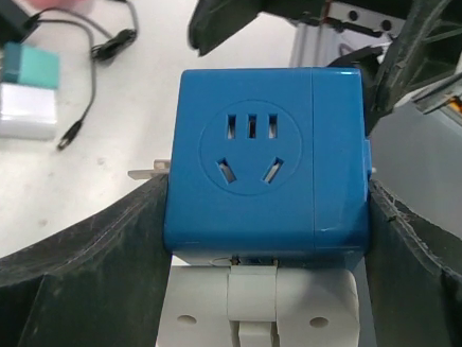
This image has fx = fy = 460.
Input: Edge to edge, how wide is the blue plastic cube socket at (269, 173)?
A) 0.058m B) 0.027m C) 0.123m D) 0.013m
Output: A
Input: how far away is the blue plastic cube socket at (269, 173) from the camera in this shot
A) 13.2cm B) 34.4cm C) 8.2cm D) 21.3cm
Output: A
